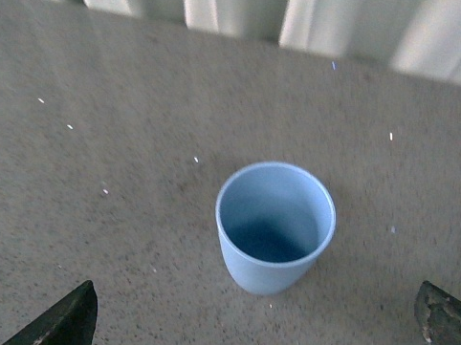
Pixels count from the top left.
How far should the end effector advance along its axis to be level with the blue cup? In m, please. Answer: ~0.193 metres
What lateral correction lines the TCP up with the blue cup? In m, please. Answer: 0.040 metres right
